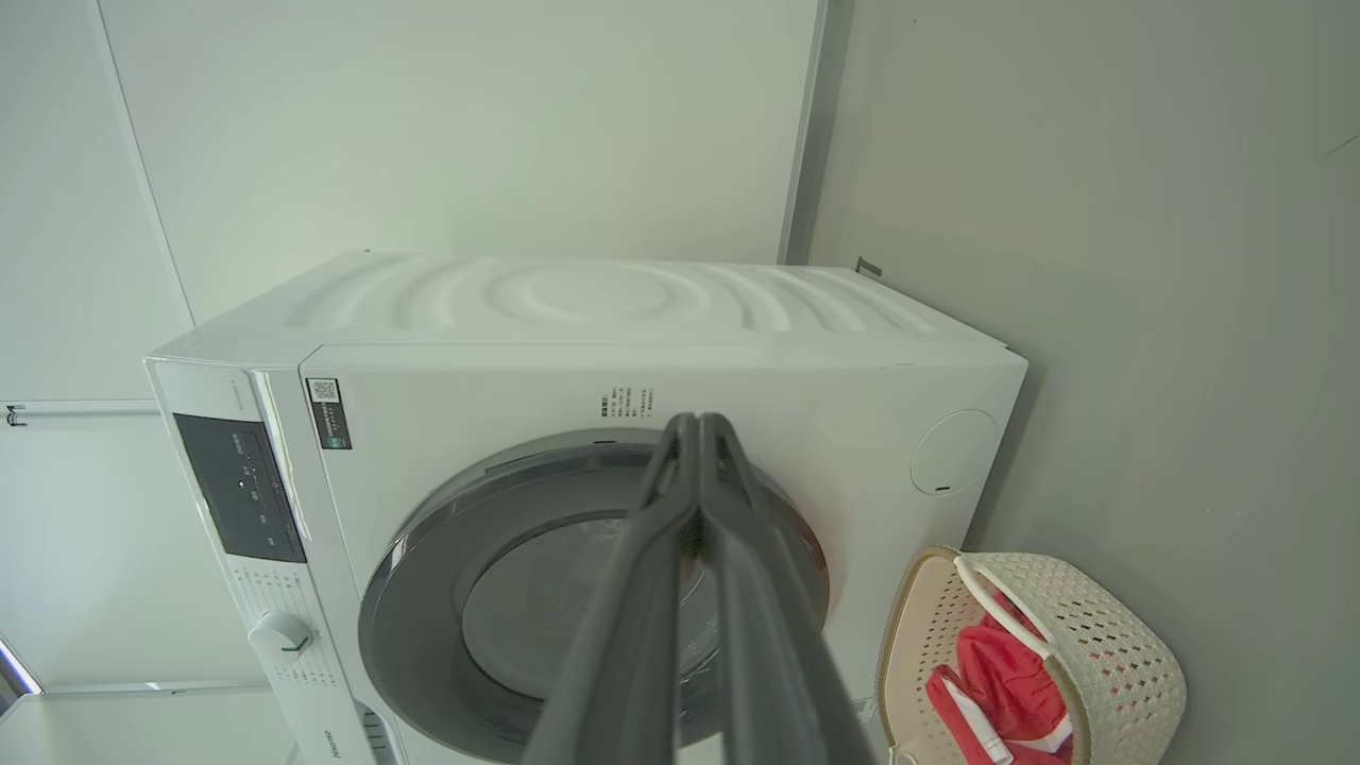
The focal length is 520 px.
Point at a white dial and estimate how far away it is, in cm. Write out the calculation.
Location: (281, 635)
Edges: (259, 620), (299, 654)
Span in pixels = √((299 − 259)² + (654 − 620)²) = 52 px
True span ≈ 4.5 cm
Distance from the camera = focal length × true span / span in pixels = 520 × 4.5 / 52 = 45.0 cm
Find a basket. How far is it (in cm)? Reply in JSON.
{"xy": [1111, 665], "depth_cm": 34.0}
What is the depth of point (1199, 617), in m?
0.34
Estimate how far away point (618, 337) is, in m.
0.42
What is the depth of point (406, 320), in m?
0.42
